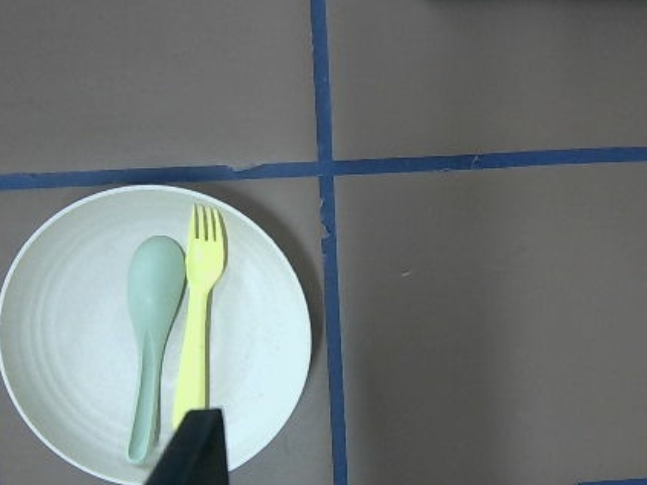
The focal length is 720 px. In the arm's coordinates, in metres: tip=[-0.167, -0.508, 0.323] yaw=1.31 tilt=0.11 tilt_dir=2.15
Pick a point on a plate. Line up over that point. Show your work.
Plate: at (66, 346)
Spot straight below the gripper: (379, 252)
Error right in the image ~ -0.206 m
Error up in the image ~ -0.057 m
Image right, in the arm's axes = (cos(yaw), sin(yaw)) = (cos(1.31), sin(1.31)) = (0.258, 0.966)
Image up, in the arm's axes = (-sin(yaw), cos(yaw)) = (-0.966, 0.258)
Move = error right * image right + error up * image up = -0.206 * (0.258, 0.966) + (-0.057) * (-0.966, 0.258) = (0.002, -0.214) m
New position = tip + move = (-0.167, -0.508) + (0.002, -0.214) = (-0.165, -0.722) m
Distance to move = sqrt(0.002**2 + (-0.214)**2) = 0.214 m
Lined up before the move (within 0.02 m)? 0.214 >= 0.02, so no
